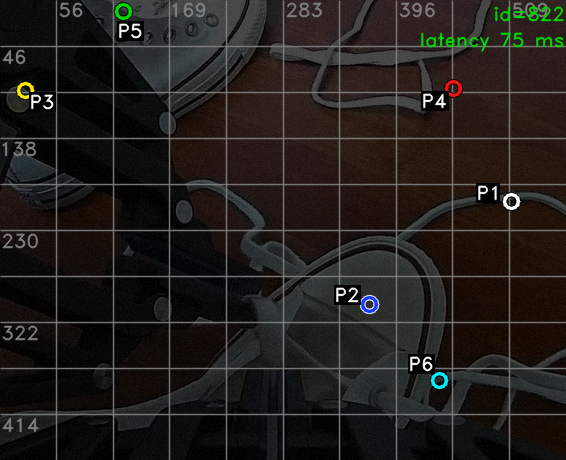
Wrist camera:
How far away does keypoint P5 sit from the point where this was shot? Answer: 11.6 in
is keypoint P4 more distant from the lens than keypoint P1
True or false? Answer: true
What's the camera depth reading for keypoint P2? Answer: 9.3 in
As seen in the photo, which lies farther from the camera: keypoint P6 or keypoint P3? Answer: keypoint P6
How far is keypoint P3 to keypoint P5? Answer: 7.9 in
